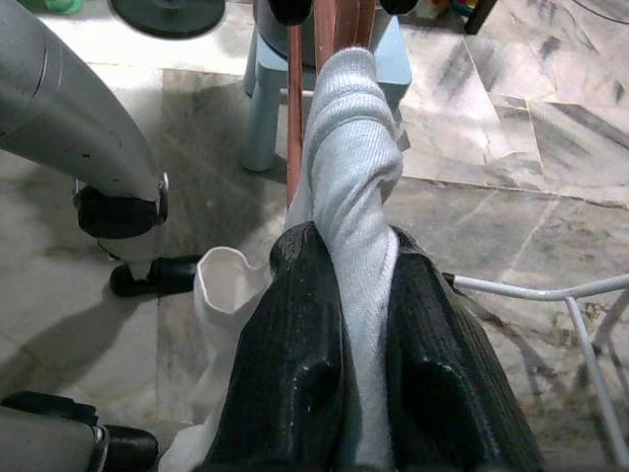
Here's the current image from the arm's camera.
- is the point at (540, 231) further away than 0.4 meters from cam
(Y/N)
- Y
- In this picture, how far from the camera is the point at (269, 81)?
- ~0.761 meters
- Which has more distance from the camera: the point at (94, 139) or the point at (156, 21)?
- The point at (156, 21)
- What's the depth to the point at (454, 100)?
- ~1.209 meters
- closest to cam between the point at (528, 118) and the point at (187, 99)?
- The point at (187, 99)
